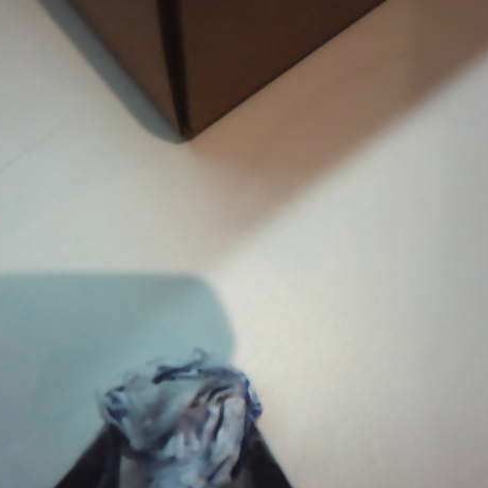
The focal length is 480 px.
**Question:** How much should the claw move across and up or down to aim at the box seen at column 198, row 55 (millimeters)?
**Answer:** 2 mm right / 67 mm up.

